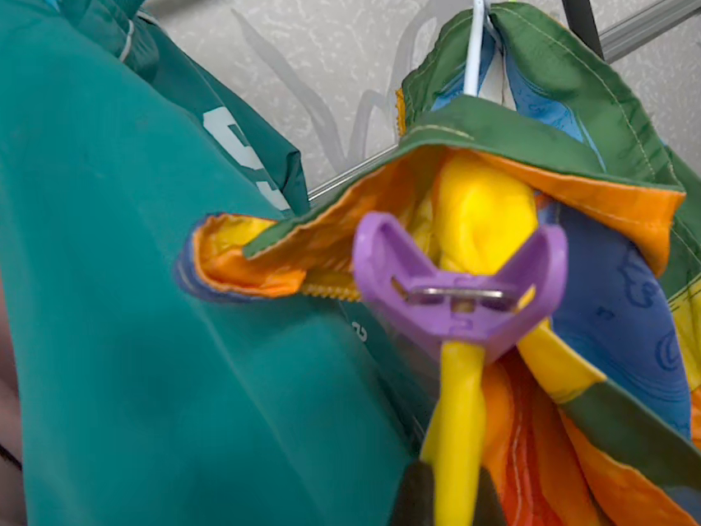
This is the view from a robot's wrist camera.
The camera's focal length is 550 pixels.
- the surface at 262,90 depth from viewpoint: 61.2 cm
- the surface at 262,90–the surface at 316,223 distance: 53.0 cm
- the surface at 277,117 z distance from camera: 62.3 cm
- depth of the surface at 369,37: 62.2 cm
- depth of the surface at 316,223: 11.7 cm
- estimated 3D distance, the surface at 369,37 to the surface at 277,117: 13.5 cm
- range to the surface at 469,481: 8.3 cm
